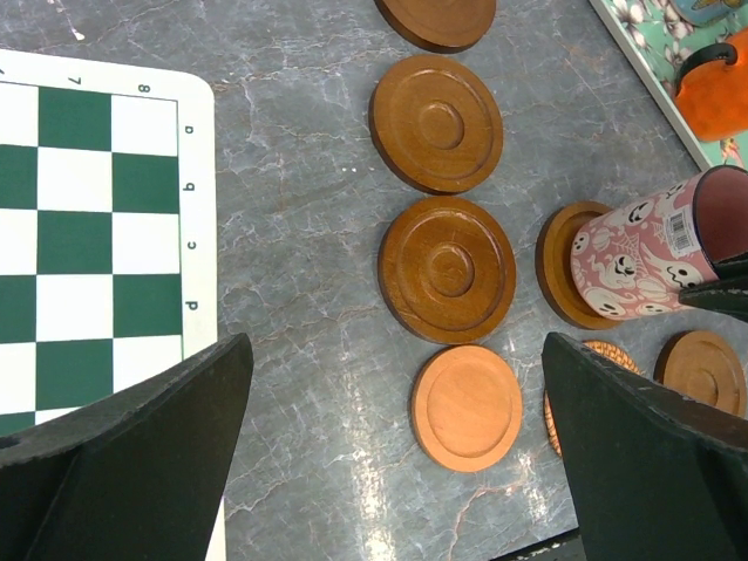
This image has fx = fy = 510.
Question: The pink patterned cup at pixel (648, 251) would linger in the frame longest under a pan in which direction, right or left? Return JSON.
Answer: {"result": "right"}

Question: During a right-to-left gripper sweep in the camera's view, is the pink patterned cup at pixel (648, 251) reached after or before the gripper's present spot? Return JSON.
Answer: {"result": "before"}

